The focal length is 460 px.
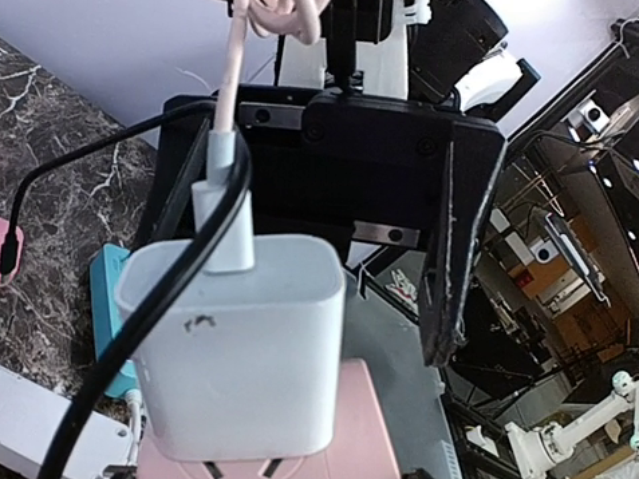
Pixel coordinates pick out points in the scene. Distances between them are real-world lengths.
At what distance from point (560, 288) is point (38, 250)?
5127 mm

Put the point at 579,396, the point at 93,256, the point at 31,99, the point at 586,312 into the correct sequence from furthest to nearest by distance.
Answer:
the point at 586,312
the point at 579,396
the point at 31,99
the point at 93,256

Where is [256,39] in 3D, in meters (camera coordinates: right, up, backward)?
(-0.092, 0.313, -0.668)

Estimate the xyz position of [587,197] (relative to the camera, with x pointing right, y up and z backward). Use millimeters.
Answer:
(3013, 484, -4569)

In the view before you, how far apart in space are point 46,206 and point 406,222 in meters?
0.40

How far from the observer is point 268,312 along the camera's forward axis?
7.4 cm

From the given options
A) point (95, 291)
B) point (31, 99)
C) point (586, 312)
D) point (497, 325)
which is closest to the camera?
point (95, 291)

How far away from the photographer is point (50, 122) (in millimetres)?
507

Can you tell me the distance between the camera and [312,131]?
158mm

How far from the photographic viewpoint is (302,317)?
0.08 meters

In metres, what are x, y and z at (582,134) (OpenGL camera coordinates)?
(0.502, 0.199, -0.766)

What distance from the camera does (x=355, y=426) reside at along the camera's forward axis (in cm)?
9.9

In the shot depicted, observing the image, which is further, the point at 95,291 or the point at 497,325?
the point at 497,325

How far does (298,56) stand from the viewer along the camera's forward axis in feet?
0.57

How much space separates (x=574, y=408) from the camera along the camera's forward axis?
2.53 meters

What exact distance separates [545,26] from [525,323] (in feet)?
11.72

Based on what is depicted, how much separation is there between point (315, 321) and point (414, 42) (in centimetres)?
17.6

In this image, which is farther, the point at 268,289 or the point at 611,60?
the point at 611,60

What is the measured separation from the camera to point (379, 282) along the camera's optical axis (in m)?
1.00

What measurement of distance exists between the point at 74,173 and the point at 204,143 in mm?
431

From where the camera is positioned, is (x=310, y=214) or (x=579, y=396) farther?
(x=579, y=396)

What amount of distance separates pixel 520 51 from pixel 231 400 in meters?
0.80

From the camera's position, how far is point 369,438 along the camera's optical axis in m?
0.10
